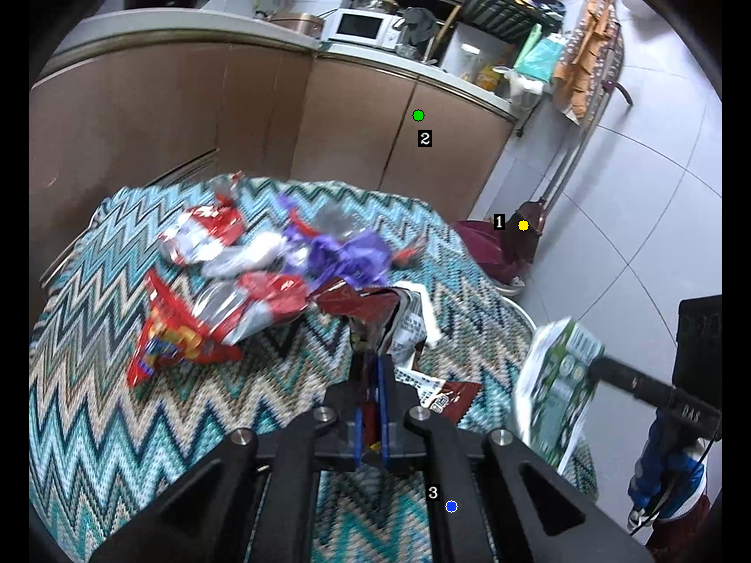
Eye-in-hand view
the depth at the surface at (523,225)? Looking through the camera, the surface at (523,225) is about 70.4 cm away.
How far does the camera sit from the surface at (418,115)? Looking through the camera, the surface at (418,115) is about 92.1 cm away.
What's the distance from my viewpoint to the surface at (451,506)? Seen from the camera, the surface at (451,506) lies at a depth of 4.2 cm.
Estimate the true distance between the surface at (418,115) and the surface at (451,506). Taking depth into account, the surface at (418,115) and the surface at (451,506) are 119.0 cm apart.
